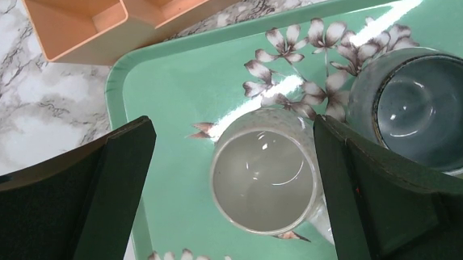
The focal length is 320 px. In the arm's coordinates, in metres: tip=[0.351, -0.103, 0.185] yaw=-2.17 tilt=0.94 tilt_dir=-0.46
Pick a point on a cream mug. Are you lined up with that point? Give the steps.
Cream mug: at (266, 187)
Spot straight below the gripper: (263, 113)
Error right in the image ≈ -0.006 m
Error up in the image ≈ -0.072 m
Image right, in the arm's axes = (cos(yaw), sin(yaw)) = (cos(-2.17), sin(-2.17)) = (-0.564, -0.826)
Image up, in the arm's axes = (-sin(yaw), cos(yaw)) = (0.826, -0.564)
Move = error right * image right + error up * image up = -0.006 * (-0.564, -0.826) + (-0.072) * (0.826, -0.564) = (-0.056, 0.046) m
Target = tip + move = (0.351, -0.103) + (-0.056, 0.046) = (0.295, -0.057) m
Distance to move = sqrt((-0.056)^2 + 0.046^2) = 0.072 m
Lined up (within 0.02 m)? 0.072 >= 0.02, so no
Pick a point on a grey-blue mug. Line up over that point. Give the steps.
Grey-blue mug: at (422, 102)
Spot straight below the gripper: (263, 113)
Error right in the image ≈ 0.132 m
Error up in the image ≈ 0.007 m
Image right, in the arm's axes = (cos(yaw), sin(yaw)) = (cos(-2.17), sin(-2.17)) = (-0.564, -0.826)
Image up, in the arm's axes = (-sin(yaw), cos(yaw)) = (0.826, -0.564)
Move = error right * image right + error up * image up = 0.132 * (-0.564, -0.826) + 0.007 * (0.826, -0.564) = (-0.069, -0.113) m
Target = tip + move = (0.351, -0.103) + (-0.069, -0.113) = (0.282, -0.216) m
Distance to move = sqrt((-0.069)^2 + (-0.113)^2) = 0.132 m
Lined up before the move (within 0.02 m)? 0.132 >= 0.02, so no
